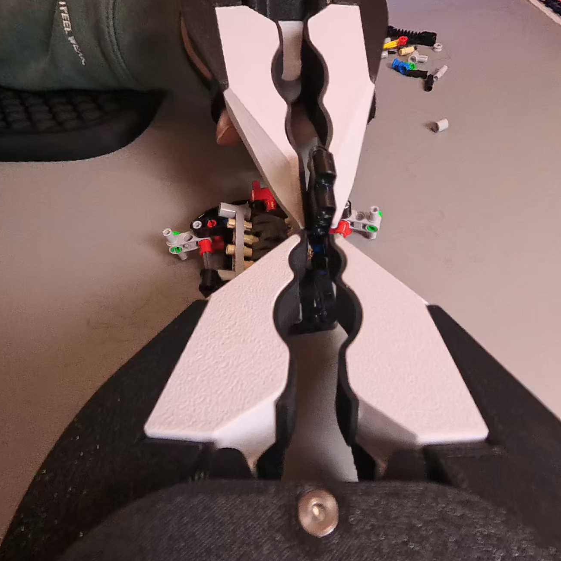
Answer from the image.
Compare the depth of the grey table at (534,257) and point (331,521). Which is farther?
The grey table at (534,257)

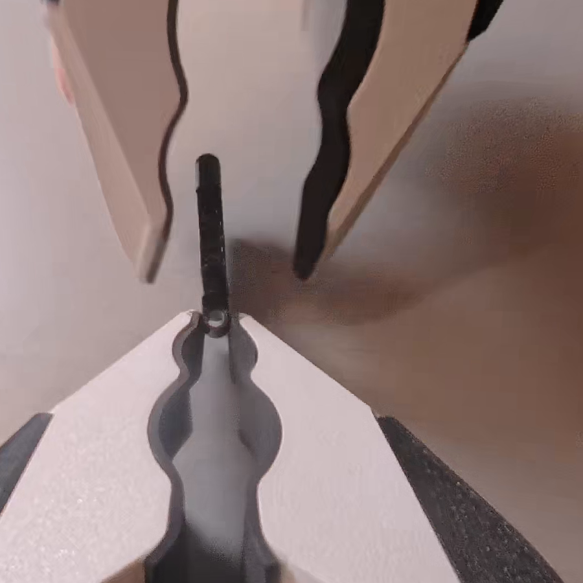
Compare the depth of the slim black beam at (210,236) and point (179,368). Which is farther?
The slim black beam at (210,236)

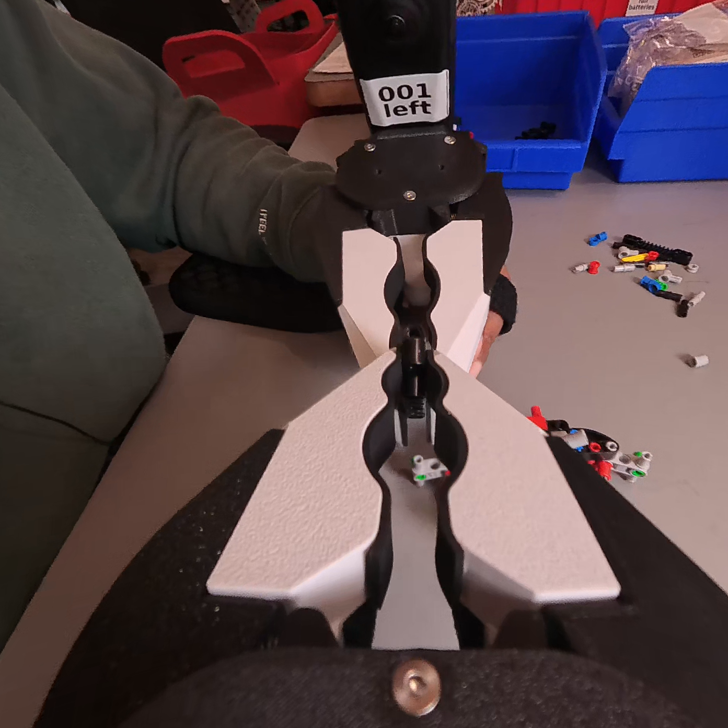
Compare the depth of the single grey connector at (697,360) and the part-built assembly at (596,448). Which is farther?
The single grey connector

